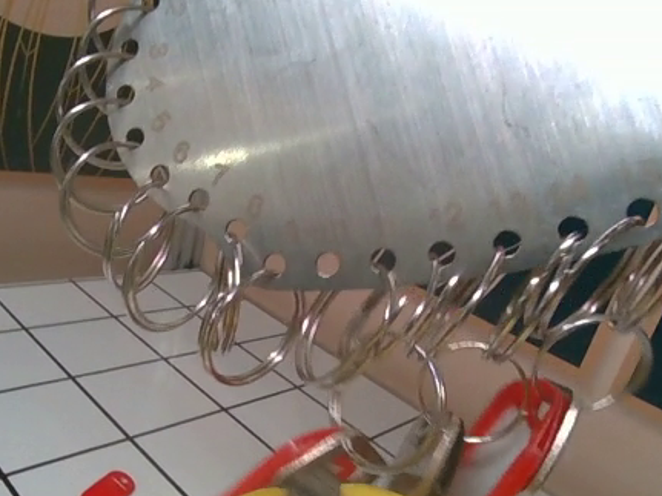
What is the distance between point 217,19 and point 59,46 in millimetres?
694

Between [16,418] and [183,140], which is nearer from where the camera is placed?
[183,140]

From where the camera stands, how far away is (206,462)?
18.54 inches

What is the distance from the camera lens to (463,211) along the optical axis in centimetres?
9.8

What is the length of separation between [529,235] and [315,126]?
1.55 inches

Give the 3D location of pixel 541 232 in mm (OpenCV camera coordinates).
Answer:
(32, -2, 95)

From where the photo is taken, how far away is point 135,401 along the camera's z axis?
0.523m

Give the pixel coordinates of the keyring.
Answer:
[384,307]

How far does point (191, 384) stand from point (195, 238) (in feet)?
1.280

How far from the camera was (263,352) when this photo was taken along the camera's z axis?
2.232 ft

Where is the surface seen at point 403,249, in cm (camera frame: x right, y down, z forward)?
(1.2, 0.0, 10.1)

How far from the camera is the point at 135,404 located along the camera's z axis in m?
0.520

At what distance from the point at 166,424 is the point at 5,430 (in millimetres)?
125

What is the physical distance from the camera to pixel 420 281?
10.1cm

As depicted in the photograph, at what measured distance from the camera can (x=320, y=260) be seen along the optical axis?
10.5 centimetres

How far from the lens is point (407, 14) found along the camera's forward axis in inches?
4.01

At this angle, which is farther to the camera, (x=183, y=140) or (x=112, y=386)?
(x=112, y=386)

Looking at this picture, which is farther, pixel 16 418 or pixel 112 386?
pixel 112 386

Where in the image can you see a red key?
[307,456]
